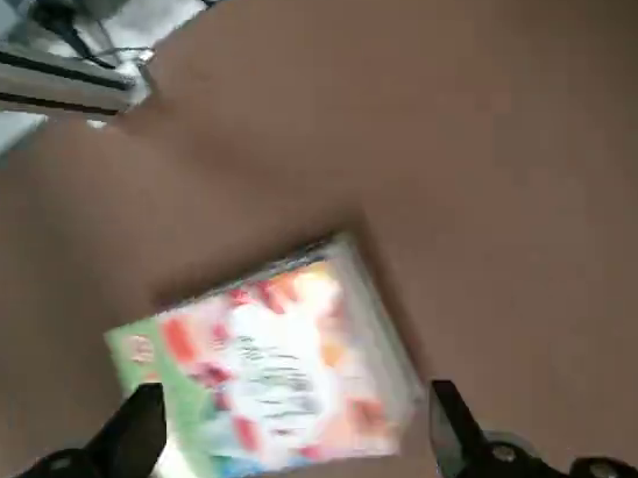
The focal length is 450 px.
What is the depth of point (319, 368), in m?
0.394
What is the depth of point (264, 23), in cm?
41.6
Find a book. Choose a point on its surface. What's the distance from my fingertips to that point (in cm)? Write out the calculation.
Where the fingertips would meet: pixel (301, 384), depth ≈ 15.6 cm
Book: pixel (284, 370), depth ≈ 40.2 cm
Forward = object depth − fingertip depth = 40.2 − 15.6 = 24.6 cm
Right of the fingertips ≈ -2.9 cm
Down from the fingertips ≈ 7.4 cm
Straight-line distance = √(forward² + right² + down²) = √(24.6² + (-2.9)² + 7.4²) = 25.9 cm
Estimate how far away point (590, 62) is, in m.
0.359
